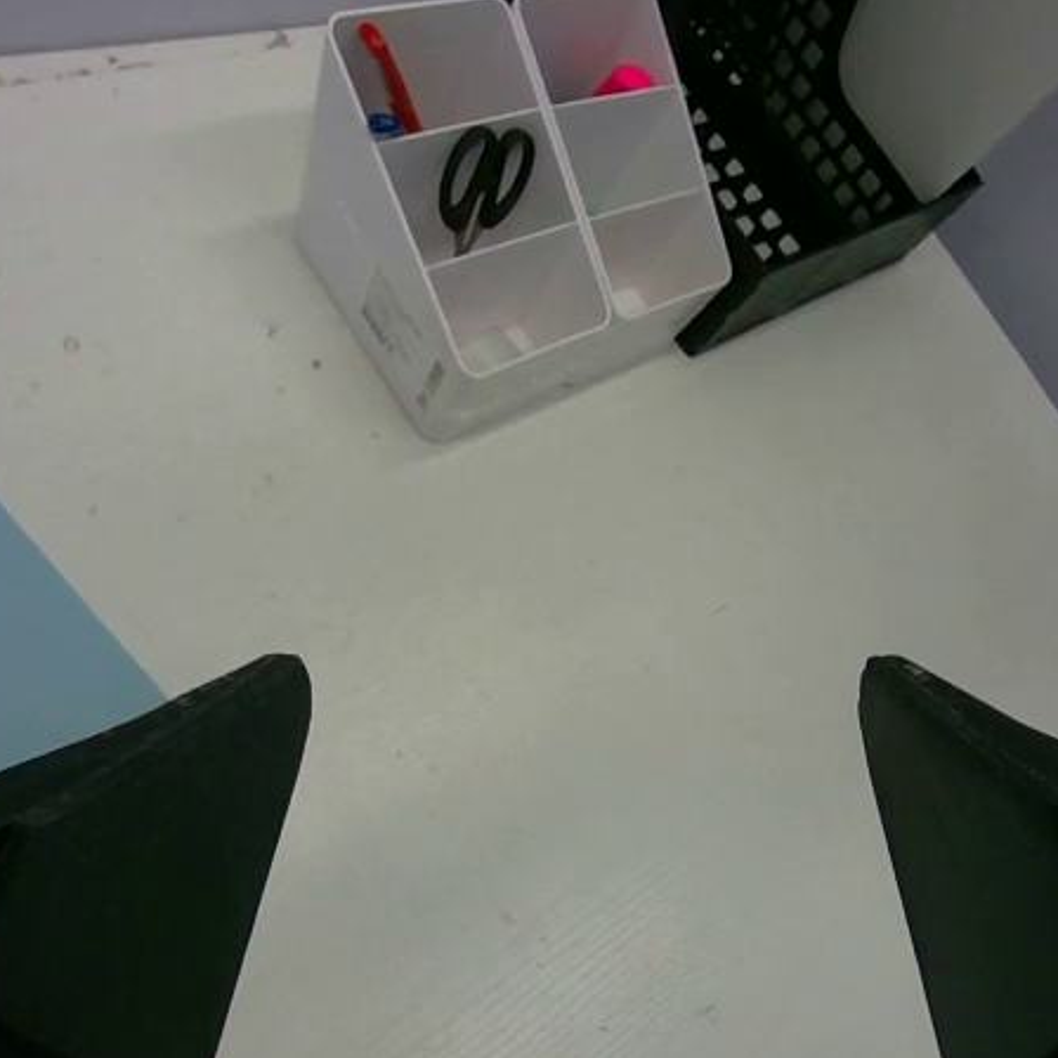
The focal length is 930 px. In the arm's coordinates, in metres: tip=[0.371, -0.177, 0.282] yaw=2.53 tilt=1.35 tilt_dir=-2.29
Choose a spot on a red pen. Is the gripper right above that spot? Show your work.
Red pen: pixel (371, 38)
Where the gripper would land: (312, 879)
Offset right in the picture: about -0.041 m (measured parallel to the ground, though from here the point appears right of the landing spot)
Offset up in the picture: about 0.324 m
Picture right, in the arm's axes = (cos(yaw), sin(yaw)) = (cos(2.53), sin(2.53)) = (-0.819, 0.574)
Picture up, in the arm's axes = (-sin(yaw), cos(yaw)) = (-0.574, -0.819)
Move = offset right * picture right + offset up * picture up = -0.041 * (-0.819, 0.574) + 0.324 * (-0.574, -0.819) = (-0.152, -0.289) m
New position = tip + move = (0.371, -0.177) + (-0.152, -0.289) = (0.219, -0.466) m
Distance to move = sqrt((-0.152)^2 + (-0.289)^2) = 0.327 m
Lined up (within 0.02 m)? 0.327 >= 0.02, so no
